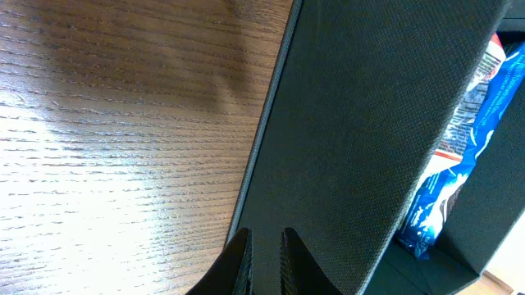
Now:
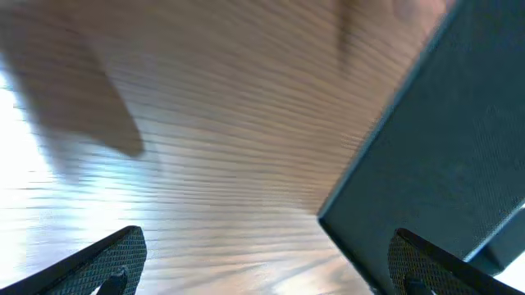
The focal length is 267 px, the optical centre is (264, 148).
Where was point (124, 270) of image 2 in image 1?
on the gripper
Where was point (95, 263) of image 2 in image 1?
on the gripper
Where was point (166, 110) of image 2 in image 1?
out of view
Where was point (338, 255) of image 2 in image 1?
hidden
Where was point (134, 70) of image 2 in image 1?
out of view
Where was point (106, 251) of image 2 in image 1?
on the gripper
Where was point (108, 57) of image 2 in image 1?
out of view
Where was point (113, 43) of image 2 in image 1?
out of view
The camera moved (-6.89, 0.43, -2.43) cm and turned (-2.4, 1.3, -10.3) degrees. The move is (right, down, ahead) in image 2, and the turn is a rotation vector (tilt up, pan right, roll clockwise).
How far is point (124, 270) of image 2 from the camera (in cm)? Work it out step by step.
Match in image 1: it moves with the camera, so can't triangulate
Depth ~ 8.5 cm
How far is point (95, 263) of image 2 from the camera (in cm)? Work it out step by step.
Match in image 1: it moves with the camera, so can't triangulate
Depth ~ 7.0 cm
